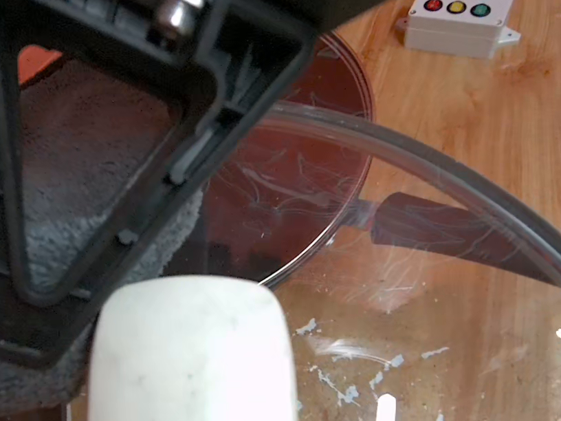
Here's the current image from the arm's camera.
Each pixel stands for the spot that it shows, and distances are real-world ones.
### Measure the straight-line distance from pixel 290,33 to pixel 465,411.
30.4 cm

### Who's farther from the camera here, pixel 92,381 or pixel 465,411?
Pixel 465,411

### Camera-to-pixel 290,33 range?
7.8 cm

### In this picture, how far from the camera is pixel 293,48?
8.1 cm

### Find the distance between pixel 558,23 and the camera.
52.4 cm

